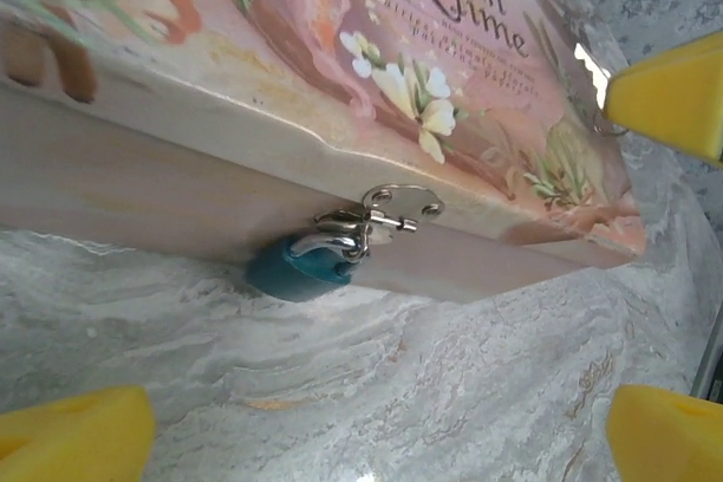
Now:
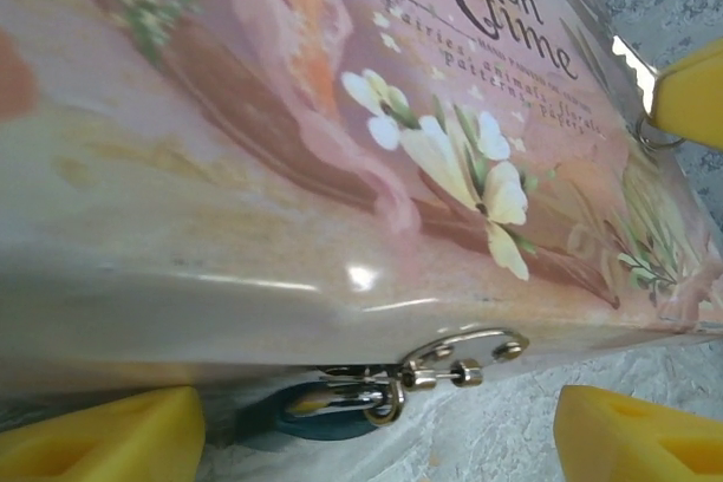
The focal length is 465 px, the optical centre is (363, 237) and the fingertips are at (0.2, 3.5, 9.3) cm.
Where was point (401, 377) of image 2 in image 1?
[365, 222]
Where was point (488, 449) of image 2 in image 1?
[448, 350]
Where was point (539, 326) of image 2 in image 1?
[447, 192]
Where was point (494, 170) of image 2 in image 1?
[434, 102]
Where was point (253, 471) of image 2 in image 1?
[266, 319]
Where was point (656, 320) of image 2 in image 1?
[545, 218]
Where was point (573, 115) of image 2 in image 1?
[515, 81]
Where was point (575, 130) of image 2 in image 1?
[513, 91]
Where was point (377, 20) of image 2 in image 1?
[367, 3]
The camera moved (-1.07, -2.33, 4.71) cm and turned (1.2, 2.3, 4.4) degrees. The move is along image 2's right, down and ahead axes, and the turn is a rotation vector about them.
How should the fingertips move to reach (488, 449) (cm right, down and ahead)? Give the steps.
Match in image 1: (448, 350)
Lens distortion: small
With the camera's turn undone = (448, 350) rotated by (-1.2, -2.3, -4.4) degrees = (438, 353)
Shift in y = 353 - 449 = -96 px
Pixels from centre = 353 - 237 = 116 px
Depth = (focal length × move down - pixels from centre × move ahead) / shift = (465 × (-2.33) - 116 × 4.71) / (-96) = (-1083.45 - 546.36) / (-96) = -1629.81 / (-96) = 17.0 cm
Right of the camera = (x - centre x) × depth / focal length = (488 - 363) × 17.0 / 465 = 4.6 cm
Down from the camera = (y - centre y) × depth / focal length = (449 - 237) × 17.0 / 465 = 7.8 cm
Offset = (right, down, depth) - fingertips = (4.6, 7.8, 17.0) - (0.2, 3.5, 9.3) = (4.4, 4.3, 7.7) cm
Would closing now pinch that exact spot? no
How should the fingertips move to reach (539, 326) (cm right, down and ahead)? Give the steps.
Match in image 1: (447, 192)
Lens distortion: small
With the camera's turn undone = (447, 192) rotated by (-1.2, -2.3, -4.4) degrees = (424, 197)
Shift in y = 197 - 326 = -129 px
Pixels from centre = 197 - 237 = -40 px
Depth = (focal length × move down - pixels from centre × move ahead) / shift = (465 × (-2.33) - (-40) × 4.71) / (-129) = (-1083.45 - (-188.4)) / (-129) = -895.05 / (-129) = 6.9 cm
Right of the camera = (x - centre x) × depth / focal length = (539 - 363) × 6.9 / 465 = 2.6 cm
Down from the camera = (y - centre y) × depth / focal length = (326 - 237) × 6.9 / 465 = 1.3 cm
Offset = (right, down, depth) - fingertips = (2.6, 1.3, 6.9) - (0.2, 3.5, 9.3) = (2.4, -2.2, -2.4) cm
Would closing now pinch that exact spot? no
